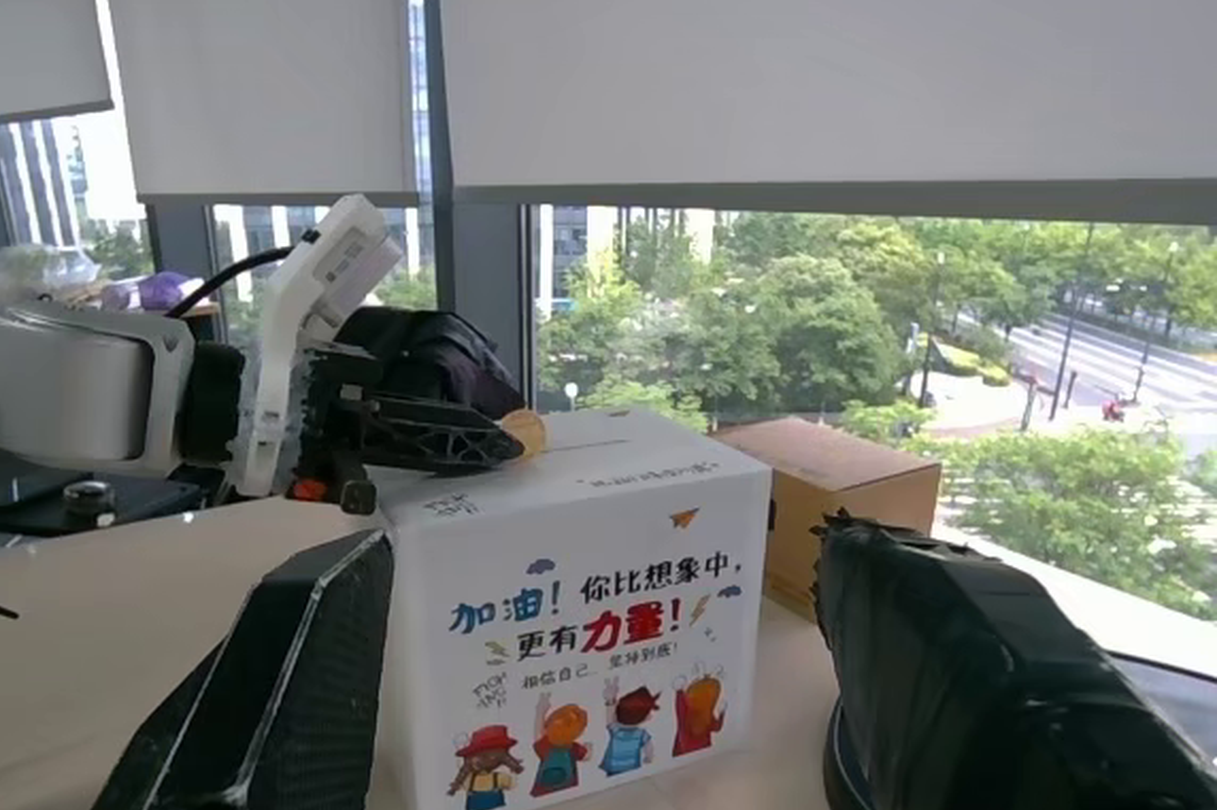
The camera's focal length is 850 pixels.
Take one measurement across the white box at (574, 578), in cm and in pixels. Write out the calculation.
Real size: about 18.7 cm
Edge pixels: (573, 413), (577, 796)
Apparent size = sqrt((577 - 573)^2 + (796 - 413)^2) = 383 px
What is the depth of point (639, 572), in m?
0.353
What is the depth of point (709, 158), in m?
0.693
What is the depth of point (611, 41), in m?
0.750
